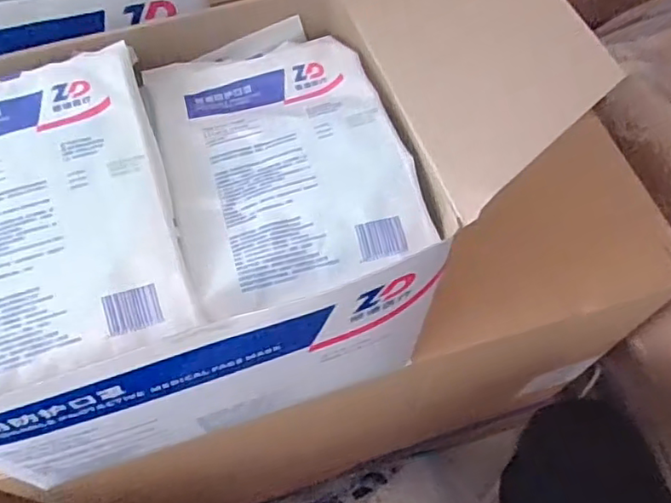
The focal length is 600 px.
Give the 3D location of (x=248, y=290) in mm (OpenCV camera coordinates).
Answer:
(-42, 19, 284)

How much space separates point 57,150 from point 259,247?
0.11m

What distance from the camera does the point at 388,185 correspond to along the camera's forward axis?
307 millimetres

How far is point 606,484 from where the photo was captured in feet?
1.63

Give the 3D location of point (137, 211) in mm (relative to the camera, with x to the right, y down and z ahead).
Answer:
(-96, -19, 284)

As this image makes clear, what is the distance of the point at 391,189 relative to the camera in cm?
30.7

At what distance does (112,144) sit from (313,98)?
4.56 inches

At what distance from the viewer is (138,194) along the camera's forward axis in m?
0.29

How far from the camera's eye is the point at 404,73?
0.33m

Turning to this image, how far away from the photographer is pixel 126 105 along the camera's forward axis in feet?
1.01

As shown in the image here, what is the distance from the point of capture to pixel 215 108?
13.66 inches

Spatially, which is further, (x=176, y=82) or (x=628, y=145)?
(x=628, y=145)

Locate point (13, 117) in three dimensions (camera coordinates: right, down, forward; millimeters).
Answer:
(-167, -70, 303)

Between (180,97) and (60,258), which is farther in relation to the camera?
(180,97)

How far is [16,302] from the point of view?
0.26m

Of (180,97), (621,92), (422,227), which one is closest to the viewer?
(422,227)

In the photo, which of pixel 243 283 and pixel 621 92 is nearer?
pixel 243 283

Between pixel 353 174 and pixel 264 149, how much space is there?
0.05 metres

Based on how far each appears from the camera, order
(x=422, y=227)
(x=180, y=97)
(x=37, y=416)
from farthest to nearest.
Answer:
1. (x=180, y=97)
2. (x=422, y=227)
3. (x=37, y=416)

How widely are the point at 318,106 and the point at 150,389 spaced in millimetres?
177

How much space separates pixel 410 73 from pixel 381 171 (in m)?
0.06

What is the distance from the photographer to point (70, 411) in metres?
0.27

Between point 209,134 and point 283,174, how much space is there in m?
0.05
